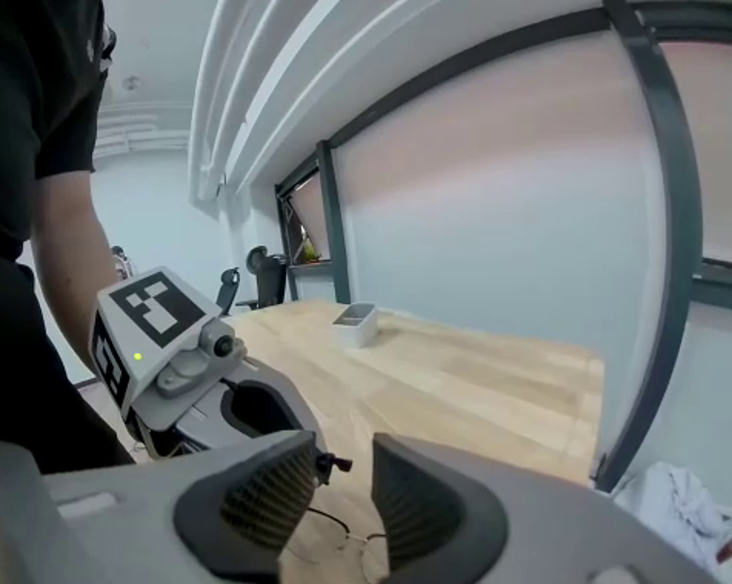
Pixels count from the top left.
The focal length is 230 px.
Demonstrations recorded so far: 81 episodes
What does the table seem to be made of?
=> Light-coloured wood
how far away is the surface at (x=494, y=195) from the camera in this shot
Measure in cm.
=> 90 cm
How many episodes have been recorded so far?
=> So far, 81 episodes have been recorded.
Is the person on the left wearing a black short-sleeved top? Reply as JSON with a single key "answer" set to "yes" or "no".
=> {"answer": "yes"}
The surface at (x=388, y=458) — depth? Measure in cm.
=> 9 cm
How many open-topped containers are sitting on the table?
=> There is one open-topped container on the table.
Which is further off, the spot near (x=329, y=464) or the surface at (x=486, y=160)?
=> the surface at (x=486, y=160)
